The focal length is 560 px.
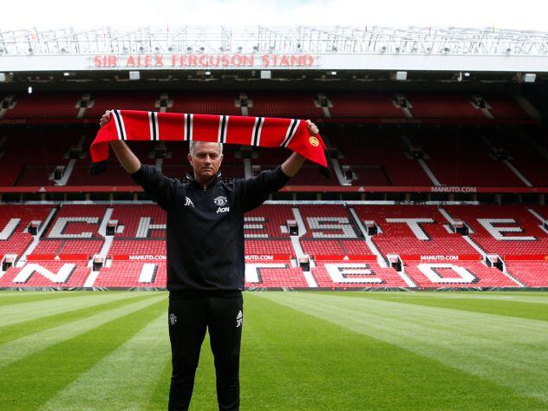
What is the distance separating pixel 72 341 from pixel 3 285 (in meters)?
25.6

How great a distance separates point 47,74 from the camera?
34.4m

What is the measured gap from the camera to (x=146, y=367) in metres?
6.63

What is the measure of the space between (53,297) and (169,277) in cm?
2052

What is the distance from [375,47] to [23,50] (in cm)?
2294

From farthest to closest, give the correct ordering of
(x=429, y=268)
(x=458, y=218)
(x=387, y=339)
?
(x=458, y=218), (x=429, y=268), (x=387, y=339)

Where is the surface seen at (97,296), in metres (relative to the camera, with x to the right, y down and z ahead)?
(-7.54, 3.92, 23.05)

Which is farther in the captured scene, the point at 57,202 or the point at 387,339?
the point at 57,202

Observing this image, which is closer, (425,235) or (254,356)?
(254,356)

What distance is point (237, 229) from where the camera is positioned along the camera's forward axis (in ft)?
12.8

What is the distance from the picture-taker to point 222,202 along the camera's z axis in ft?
12.8

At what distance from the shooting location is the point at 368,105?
1751 inches

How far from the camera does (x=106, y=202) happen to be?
1635 inches

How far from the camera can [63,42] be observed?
34827mm

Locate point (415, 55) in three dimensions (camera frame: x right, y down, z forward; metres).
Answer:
(8.42, -9.01, 35.20)

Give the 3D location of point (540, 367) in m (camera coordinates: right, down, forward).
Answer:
(3.14, 1.93, 7.04)

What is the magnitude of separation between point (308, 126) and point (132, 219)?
3679 cm

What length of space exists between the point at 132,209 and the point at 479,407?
37779 mm

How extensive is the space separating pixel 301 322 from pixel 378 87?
34724mm

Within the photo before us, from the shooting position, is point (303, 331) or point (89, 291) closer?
point (303, 331)

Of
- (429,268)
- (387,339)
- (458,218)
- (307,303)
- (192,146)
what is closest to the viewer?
(192,146)

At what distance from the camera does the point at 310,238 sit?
38639 mm

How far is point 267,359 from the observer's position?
744 cm
